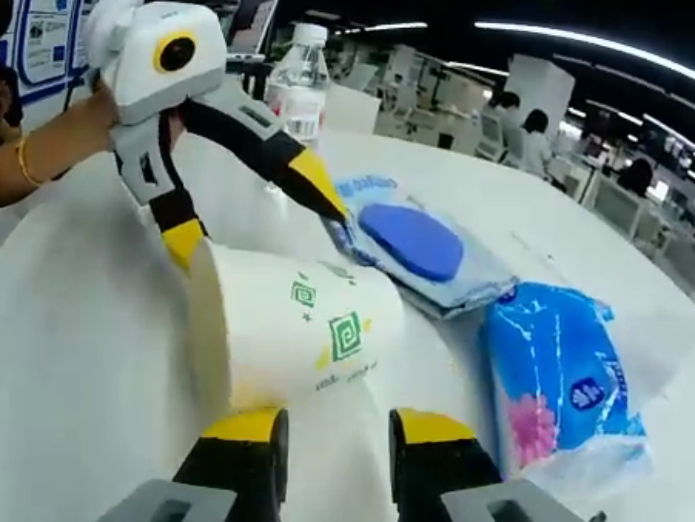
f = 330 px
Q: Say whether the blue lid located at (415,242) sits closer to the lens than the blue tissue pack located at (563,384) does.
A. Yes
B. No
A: B
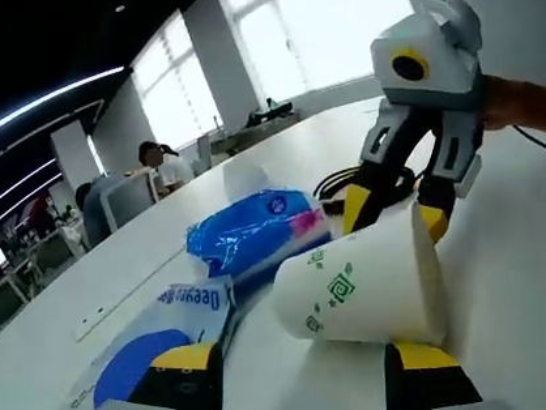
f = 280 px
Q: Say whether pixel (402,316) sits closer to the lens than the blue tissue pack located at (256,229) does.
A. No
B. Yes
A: B
